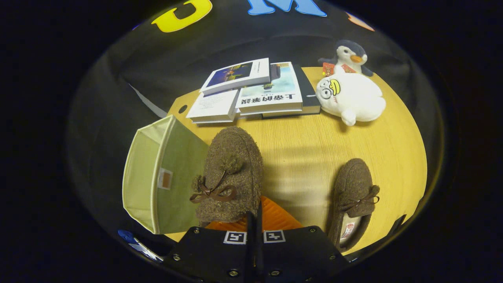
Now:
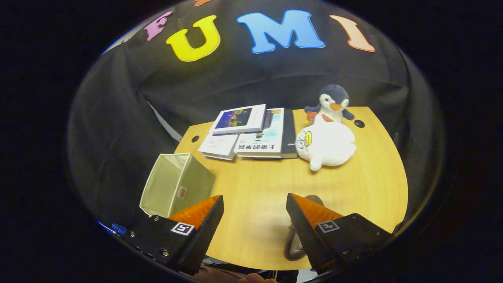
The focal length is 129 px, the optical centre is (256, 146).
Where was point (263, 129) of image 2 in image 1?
[271, 80]
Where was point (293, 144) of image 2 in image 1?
[313, 95]
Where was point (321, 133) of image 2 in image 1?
[348, 81]
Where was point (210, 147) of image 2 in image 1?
[202, 109]
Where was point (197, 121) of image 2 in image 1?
[185, 91]
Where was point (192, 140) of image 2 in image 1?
[179, 111]
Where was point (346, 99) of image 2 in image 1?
[364, 54]
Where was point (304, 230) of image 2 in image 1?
on the gripper
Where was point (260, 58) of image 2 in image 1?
[257, 19]
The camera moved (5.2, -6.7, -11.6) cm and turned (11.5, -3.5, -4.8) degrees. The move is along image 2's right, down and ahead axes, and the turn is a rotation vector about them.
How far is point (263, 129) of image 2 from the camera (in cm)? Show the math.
Match in image 1: (271, 80)
Lens distortion: too large to triangulate
Depth ≈ 46.6 cm
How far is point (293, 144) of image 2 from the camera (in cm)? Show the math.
Match in image 1: (313, 95)
Lens distortion: too large to triangulate
Depth ≈ 41.9 cm
